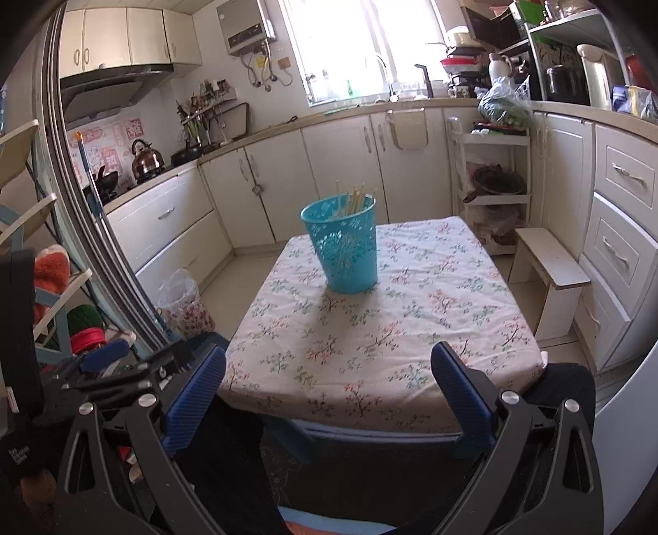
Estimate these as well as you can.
Assess if point 374,279 is at a larger distance from the camera than point 299,258. -> No
What's the depth of point 525,383 in this frame in centimetres? No need to be exact. Say it as you would aloud. -> Twenty-three centimetres
in the picture how much farther away point 491,173 is than point 545,272
Answer in centimetres. No need to be exact. Say it as you would aloud. -> Thirty-seven centimetres
Distance of point 317,268 from the lens in centimetres? No need to be exact. Say it as you would aloud. -> Fifty-eight centimetres
I'm wondering how far point 374,279 is from point 491,173. Answer in centimetres. No need to be exact. Say it as you would aloud. -> Ninety-nine centimetres
How far is point 418,247 from me, looking through this camera in centimetres? No need to be exact. Say it as you would aloud. -> Fifty-six centimetres
How far off is point 525,383 from point 299,258 in centimetres? No need to be exact. Say it as you would aloud. -> Fifty-five centimetres
